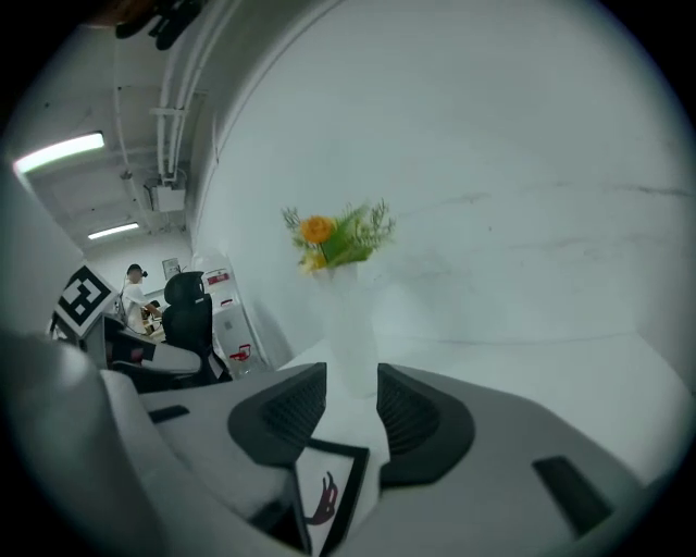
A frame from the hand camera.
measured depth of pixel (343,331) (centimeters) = 24.9
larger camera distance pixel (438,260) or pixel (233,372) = pixel (233,372)
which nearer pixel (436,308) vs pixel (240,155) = pixel (436,308)
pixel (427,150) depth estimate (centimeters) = 27.3
